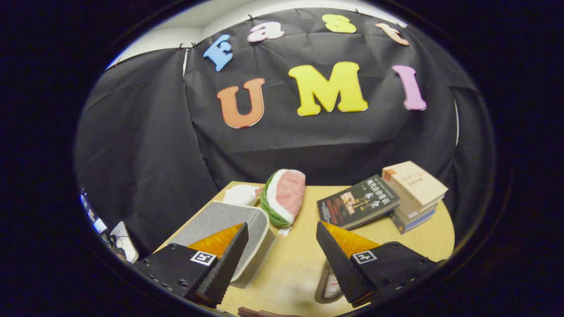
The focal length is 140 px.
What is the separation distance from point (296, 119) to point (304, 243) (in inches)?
24.38

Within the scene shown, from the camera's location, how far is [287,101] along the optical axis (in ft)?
2.177

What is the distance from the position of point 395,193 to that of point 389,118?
1.475 feet

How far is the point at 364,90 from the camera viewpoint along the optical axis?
1.731 feet

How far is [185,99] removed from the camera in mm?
782

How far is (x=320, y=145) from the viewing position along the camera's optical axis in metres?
0.693

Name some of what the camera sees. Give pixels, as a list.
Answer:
- shoe (328, 288)

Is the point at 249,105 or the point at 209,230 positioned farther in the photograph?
the point at 249,105

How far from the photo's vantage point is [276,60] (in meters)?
0.583

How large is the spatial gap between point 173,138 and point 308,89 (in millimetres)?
940

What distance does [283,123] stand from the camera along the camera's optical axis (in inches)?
27.88

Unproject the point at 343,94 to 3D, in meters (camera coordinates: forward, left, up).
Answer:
(0.572, -0.273, 0.364)

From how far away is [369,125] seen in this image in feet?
1.925

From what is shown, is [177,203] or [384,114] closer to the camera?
[384,114]

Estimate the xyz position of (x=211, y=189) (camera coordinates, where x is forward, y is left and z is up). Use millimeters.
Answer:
(997, 591, -265)

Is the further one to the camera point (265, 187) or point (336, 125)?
point (336, 125)

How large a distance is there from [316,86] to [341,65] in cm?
19.7

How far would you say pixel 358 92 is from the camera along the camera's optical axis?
54.2 centimetres
